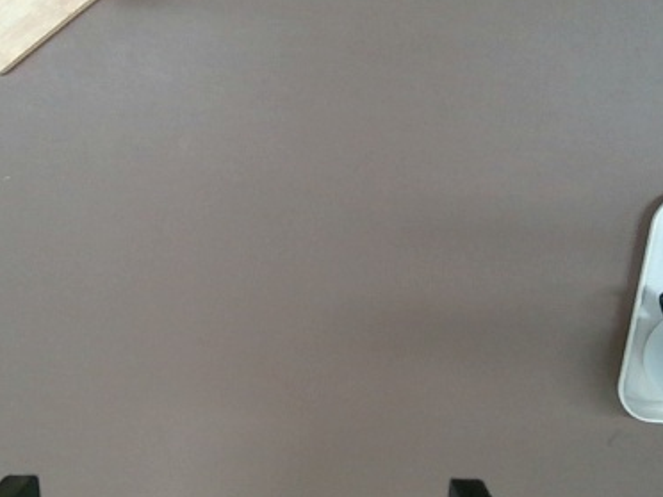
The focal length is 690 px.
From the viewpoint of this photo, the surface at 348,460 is 0.676 m away.
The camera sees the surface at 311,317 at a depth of 0.651 m.
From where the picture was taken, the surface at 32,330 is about 0.639 m away.
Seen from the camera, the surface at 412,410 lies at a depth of 0.671 m.
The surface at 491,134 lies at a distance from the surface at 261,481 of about 0.397 m.
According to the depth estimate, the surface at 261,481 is 0.676 m from the camera.
